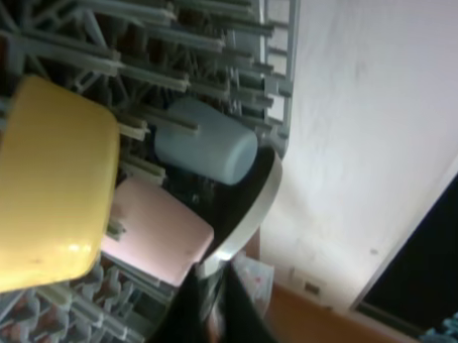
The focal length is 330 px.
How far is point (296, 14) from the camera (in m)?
0.392
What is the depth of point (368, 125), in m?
0.599
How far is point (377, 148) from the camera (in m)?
0.626
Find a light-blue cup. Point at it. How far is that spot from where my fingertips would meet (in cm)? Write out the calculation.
Where the fingertips would meet: pixel (211, 278), depth ≈ 9.5 cm
Light-blue cup: pixel (205, 142), depth ≈ 30.4 cm
Forward = object depth − fingertip depth = 30.4 − 9.5 = 20.9 cm
Right of the fingertips ≈ -0.8 cm
Down from the fingertips ≈ -5.2 cm
Straight-line distance = √(forward² + right² + down²) = √(20.9² + (-0.8)² + (-5.2)²) = 21.6 cm
